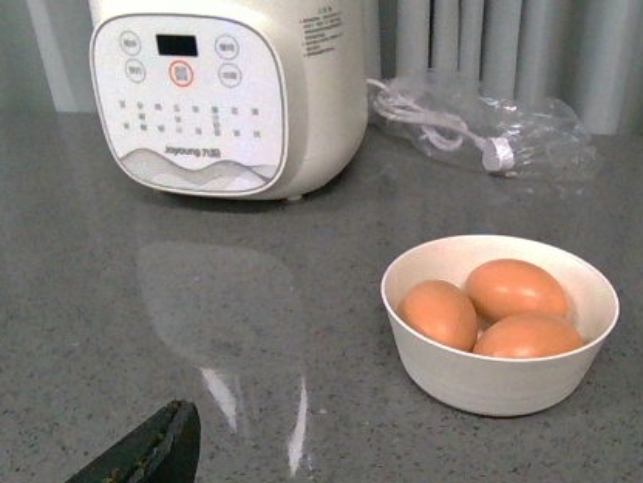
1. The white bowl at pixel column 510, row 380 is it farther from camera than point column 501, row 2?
no
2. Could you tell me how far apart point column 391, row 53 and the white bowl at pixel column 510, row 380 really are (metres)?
approximately 0.515 m
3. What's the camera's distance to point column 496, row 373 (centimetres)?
approximately 26.2 cm
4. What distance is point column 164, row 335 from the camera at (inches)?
approximately 14.4 in
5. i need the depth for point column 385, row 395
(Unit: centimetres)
approximately 30.9 cm
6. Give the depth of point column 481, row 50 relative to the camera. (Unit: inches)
approximately 26.5 in
